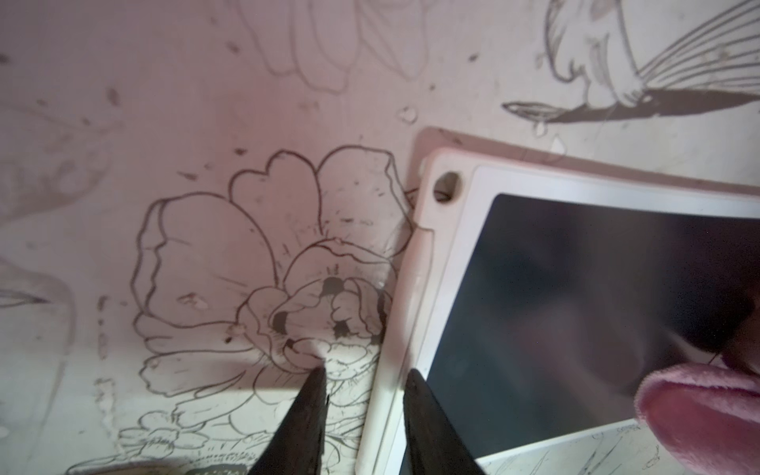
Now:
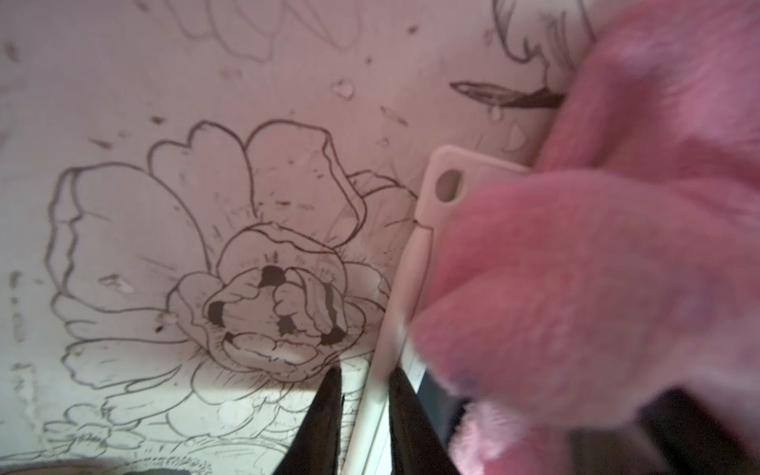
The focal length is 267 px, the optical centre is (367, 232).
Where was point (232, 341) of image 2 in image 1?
[292, 346]
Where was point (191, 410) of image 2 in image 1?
[251, 410]
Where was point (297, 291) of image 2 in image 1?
[353, 298]
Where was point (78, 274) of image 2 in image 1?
[159, 295]
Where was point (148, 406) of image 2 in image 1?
[213, 409]
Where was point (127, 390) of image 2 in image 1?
[196, 396]
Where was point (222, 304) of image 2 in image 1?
[286, 314]
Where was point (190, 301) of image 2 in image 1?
[258, 312]
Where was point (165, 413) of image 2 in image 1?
[228, 415]
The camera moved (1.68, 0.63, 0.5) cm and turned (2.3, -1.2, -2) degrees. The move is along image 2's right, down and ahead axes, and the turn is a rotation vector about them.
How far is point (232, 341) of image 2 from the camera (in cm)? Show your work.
Match in image 1: (292, 346)
Lens distortion: small
Without the rotation = (292, 346) rotated by (-2.3, 1.2, 2) degrees = (293, 356)
Disparity in x = 293 - 232 = 61 px
Pixels from centre = 293 - 367 = -74 px
Depth = (focal length · move right - pixels from centre · move ahead) / disparity = (267 · 1.68 - (-74) · 0.5) / 61 = (448.56 - (-37)) / 61 = 485.56 / 61 = 8.0 cm
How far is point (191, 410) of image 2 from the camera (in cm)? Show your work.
Match in image 1: (251, 410)
Lens distortion: small, but non-square pixels can throw off triangulation
Estimated depth ≈ 8.7 cm
